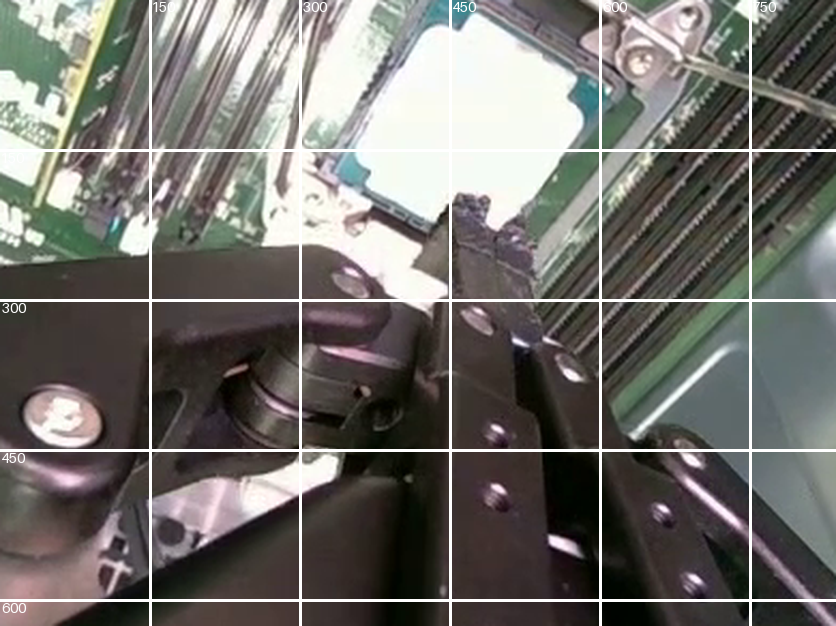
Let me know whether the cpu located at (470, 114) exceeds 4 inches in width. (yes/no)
no
